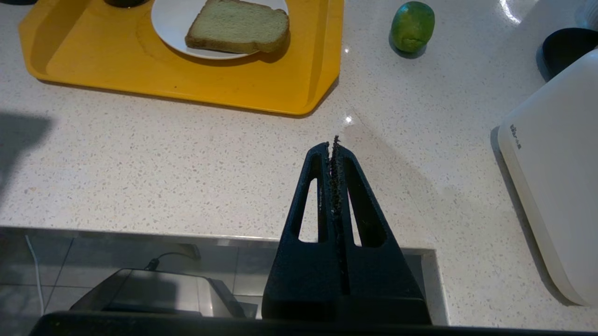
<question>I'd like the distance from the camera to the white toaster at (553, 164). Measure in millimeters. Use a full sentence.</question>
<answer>The distance between the lens and the white toaster at (553, 164) is 313 millimeters.</answer>
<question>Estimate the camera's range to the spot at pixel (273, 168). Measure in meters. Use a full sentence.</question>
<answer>The distance from the camera to the spot at pixel (273, 168) is 0.366 meters.</answer>
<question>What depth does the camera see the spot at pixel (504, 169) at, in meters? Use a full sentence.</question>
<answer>Seen from the camera, the spot at pixel (504, 169) lies at a depth of 0.399 meters.</answer>
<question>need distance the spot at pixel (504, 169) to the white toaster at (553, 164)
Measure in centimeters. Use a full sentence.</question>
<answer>The actual distance between the spot at pixel (504, 169) and the white toaster at (553, 164) is close to 8.6 centimeters.</answer>
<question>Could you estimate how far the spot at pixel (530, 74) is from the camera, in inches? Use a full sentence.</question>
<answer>Measured from the camera, the spot at pixel (530, 74) is 19.2 inches away.</answer>
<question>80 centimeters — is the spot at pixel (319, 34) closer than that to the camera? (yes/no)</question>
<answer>yes</answer>
